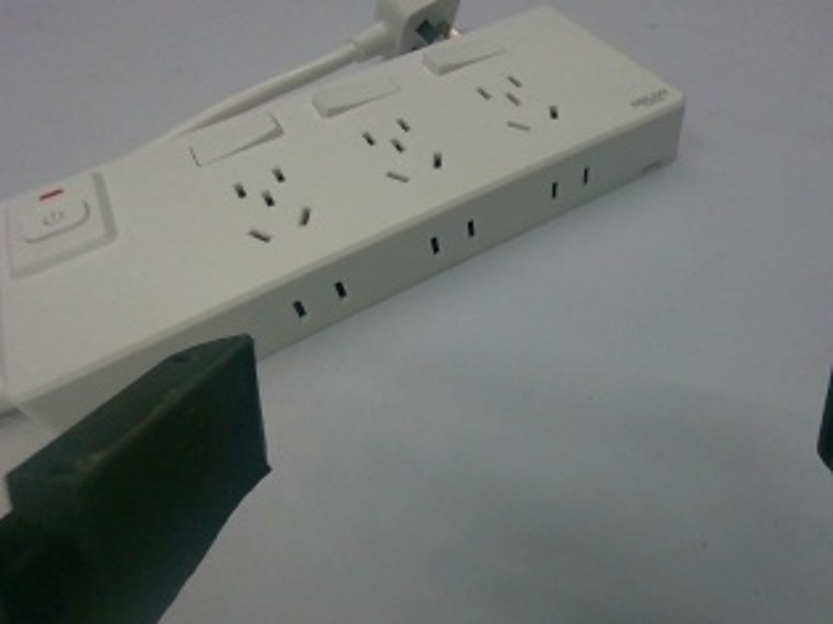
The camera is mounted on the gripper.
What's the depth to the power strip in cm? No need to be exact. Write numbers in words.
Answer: seventeen centimetres
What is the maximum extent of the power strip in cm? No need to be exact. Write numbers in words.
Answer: twenty-one centimetres
